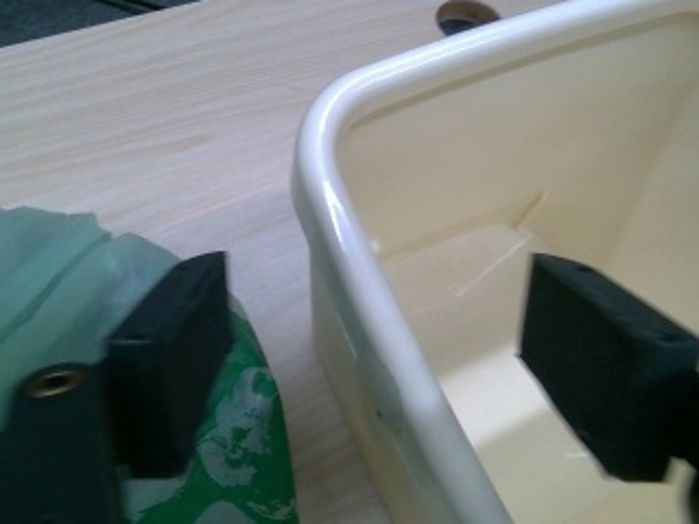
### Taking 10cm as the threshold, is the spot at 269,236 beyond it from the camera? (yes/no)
yes

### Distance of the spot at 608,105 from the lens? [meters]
About 0.177m from the camera.

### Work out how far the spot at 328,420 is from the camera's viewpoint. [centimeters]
22.6cm.

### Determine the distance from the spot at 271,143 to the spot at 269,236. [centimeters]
Straight line: 6.4cm.

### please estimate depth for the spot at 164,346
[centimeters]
I'd estimate 6.9cm.

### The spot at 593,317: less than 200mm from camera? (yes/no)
yes

